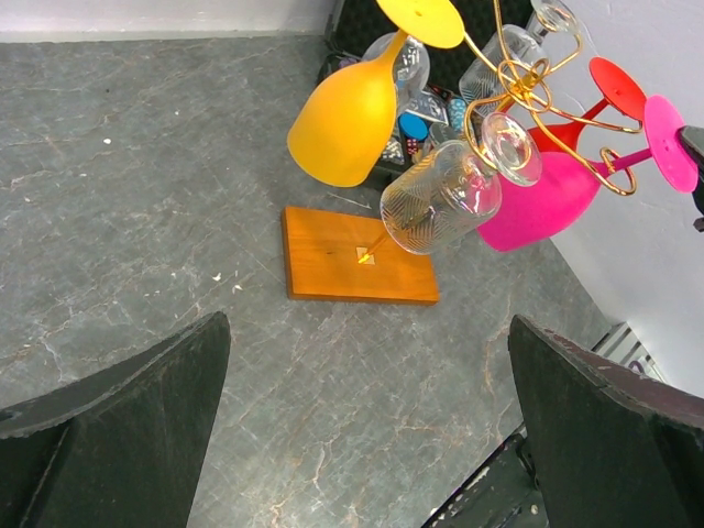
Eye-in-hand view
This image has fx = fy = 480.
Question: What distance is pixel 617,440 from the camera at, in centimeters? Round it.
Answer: 8 cm.

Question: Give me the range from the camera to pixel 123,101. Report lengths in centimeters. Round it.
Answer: 59 cm.

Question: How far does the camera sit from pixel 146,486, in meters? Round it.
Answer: 0.10 m.

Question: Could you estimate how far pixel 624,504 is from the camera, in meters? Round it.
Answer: 0.08 m.

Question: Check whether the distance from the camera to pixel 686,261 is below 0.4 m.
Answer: No.

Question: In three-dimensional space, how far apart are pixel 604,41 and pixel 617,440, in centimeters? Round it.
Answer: 85 cm.

